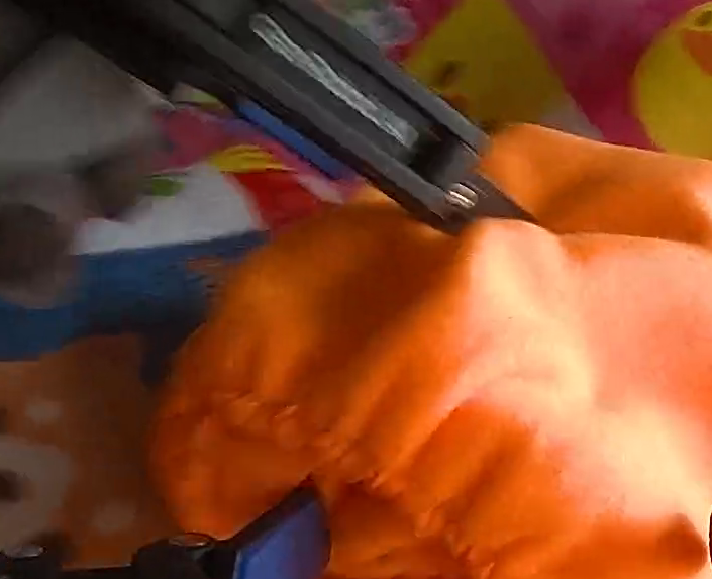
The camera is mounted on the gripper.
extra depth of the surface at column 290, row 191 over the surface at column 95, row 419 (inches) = 6.3
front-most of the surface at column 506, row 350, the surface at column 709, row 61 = surface at column 506, row 350
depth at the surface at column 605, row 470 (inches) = 5.5
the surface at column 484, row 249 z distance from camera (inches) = 6.0
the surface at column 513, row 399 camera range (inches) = 5.5
